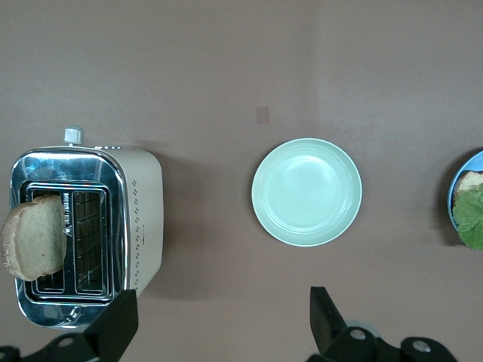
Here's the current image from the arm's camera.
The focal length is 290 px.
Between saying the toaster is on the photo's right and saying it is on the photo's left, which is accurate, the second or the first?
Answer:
the second
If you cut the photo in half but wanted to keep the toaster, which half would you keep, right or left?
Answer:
left
